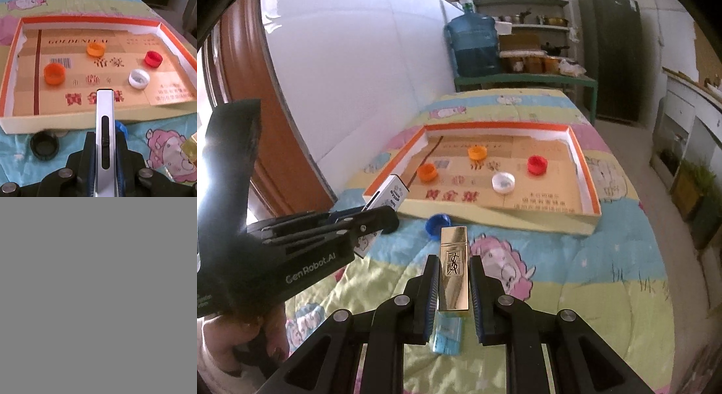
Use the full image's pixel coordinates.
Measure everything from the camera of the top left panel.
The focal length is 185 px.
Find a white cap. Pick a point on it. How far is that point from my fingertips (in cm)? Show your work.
Where the fingertips would meet: at (106, 137), depth ≈ 13.1 cm
White cap: at (139, 79), depth ≈ 27.5 cm
Ahead = object depth - fingertip depth = 27.5 - 13.1 = 14.4 cm
Right of the fingertips ≈ 5.0 cm
Down from the fingertips ≈ -5.0 cm
Straight-line distance = √(ahead² + right² + down²) = √(14.4² + 5.0² + (-5.0)²) = 16.0 cm
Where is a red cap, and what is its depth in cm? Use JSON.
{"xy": [153, 59], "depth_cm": 31.4}
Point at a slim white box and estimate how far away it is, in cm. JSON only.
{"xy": [105, 135], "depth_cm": 11.1}
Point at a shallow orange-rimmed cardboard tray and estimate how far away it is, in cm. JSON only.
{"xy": [79, 118], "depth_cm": 18.4}
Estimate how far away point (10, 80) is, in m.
0.217
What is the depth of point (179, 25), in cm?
189.6
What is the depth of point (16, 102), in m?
0.210
